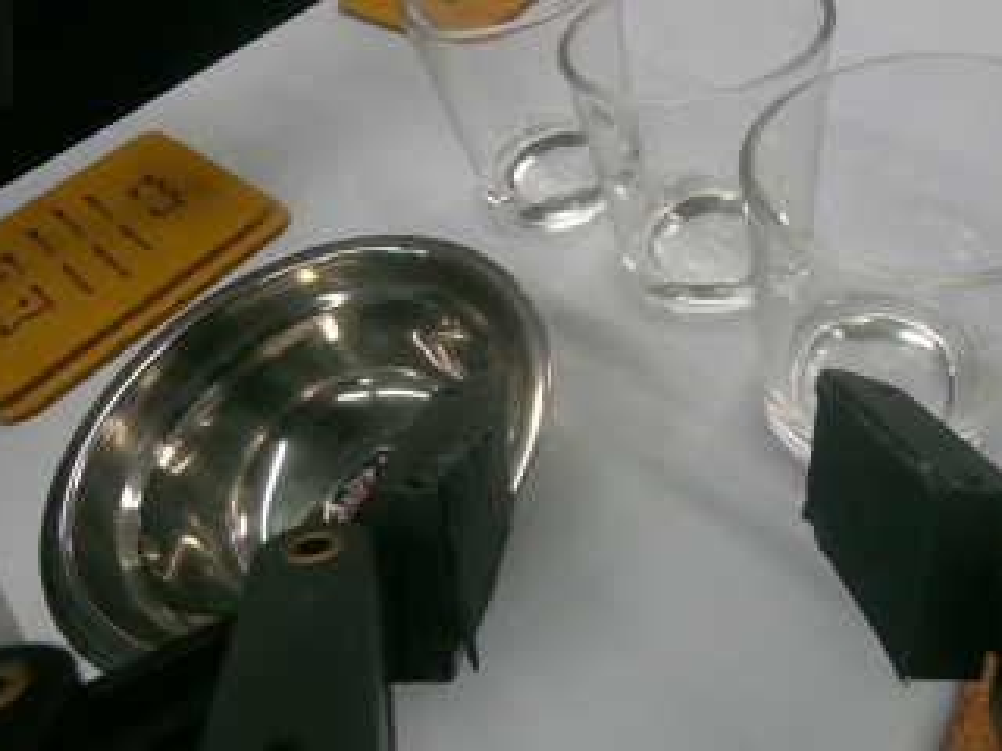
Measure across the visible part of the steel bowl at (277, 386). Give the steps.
Actual span ≈ 13.5 cm
Opposite edges: (41, 532), (537, 314)
Span in pixels = √((537 − 41)² + (532 − 314)²) = 542 px
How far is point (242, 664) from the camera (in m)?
0.054
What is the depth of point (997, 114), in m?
0.152
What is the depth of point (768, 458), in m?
0.195
